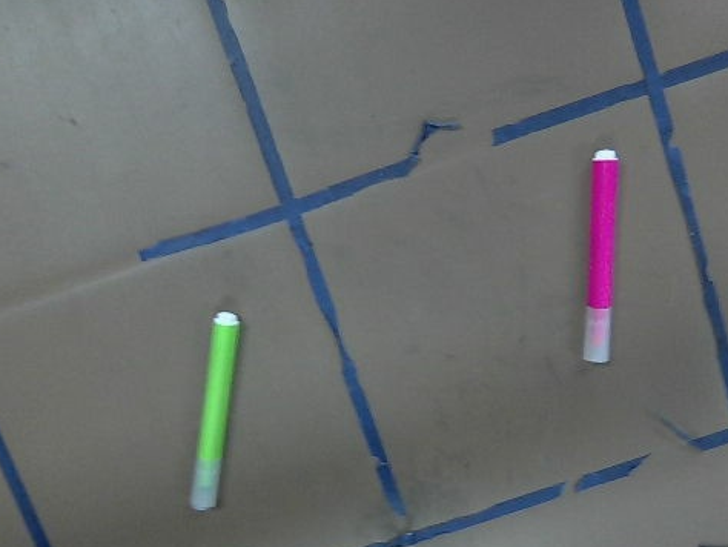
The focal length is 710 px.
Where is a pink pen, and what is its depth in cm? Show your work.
Pixel: (604, 163)
Opposite edges: (596, 362), (606, 150)
Size in the image = sqrt((606 - 596)^2 + (362 - 150)^2) = 212 px
Real size ≈ 13.4 cm
Depth = focal length * real size / size in the image = 710 * 13.4 / 212 = 44.9 cm
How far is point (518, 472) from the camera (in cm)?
48.0
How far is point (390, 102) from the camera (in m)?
0.441
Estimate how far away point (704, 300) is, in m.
0.462
